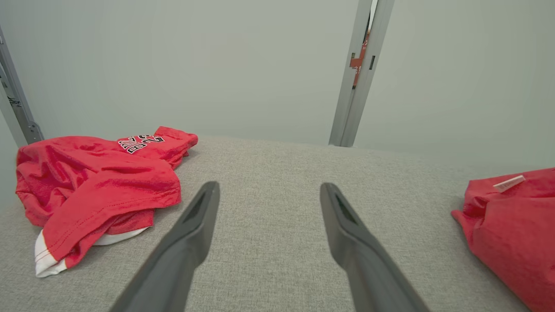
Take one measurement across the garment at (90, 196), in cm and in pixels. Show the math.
True span ~ 15.2 cm
Edge pixels: (25, 213), (176, 175)
Apparent span = sqrt((176 - 25)**2 + (213 - 175)**2) = 156 px
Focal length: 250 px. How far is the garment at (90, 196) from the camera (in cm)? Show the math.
Distance from the camera = focal length * true span / apparent span = 250 * 15.2 / 156 = 24.4 cm
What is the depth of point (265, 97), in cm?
71.4
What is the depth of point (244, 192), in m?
0.313
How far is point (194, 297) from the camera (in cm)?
19.9
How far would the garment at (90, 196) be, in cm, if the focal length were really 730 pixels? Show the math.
Distance from the camera = focal length * true span / apparent span = 730 * 15.2 / 156 = 71.1 cm
